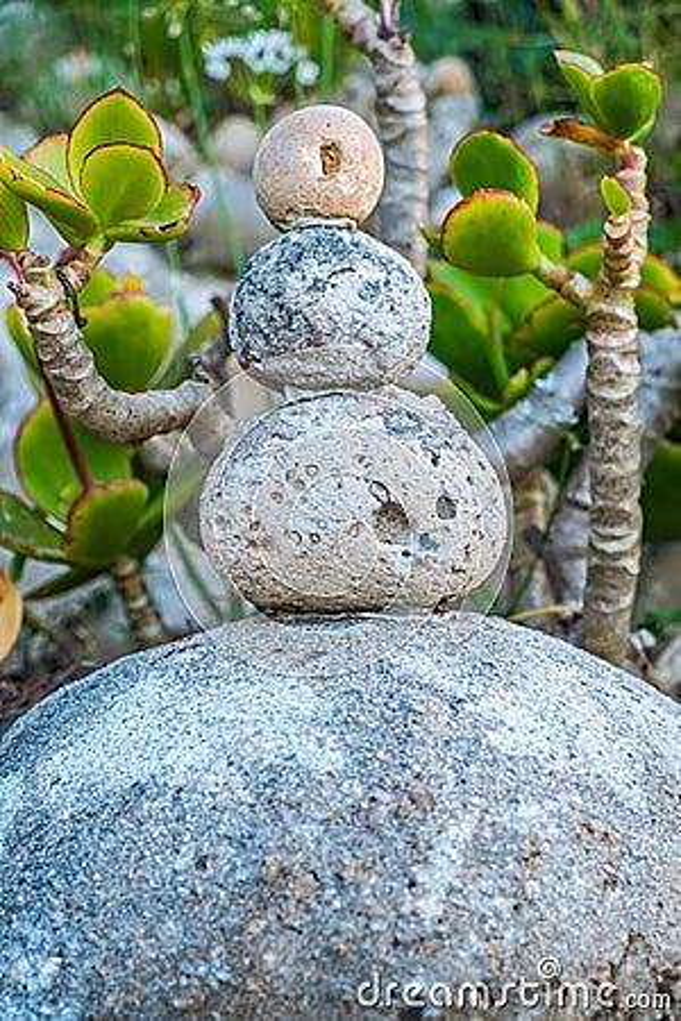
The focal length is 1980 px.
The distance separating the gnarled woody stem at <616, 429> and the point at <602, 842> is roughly 24.4 cm.
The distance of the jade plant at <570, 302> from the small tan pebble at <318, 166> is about 15.9 cm.
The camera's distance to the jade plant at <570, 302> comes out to 87.8 cm.
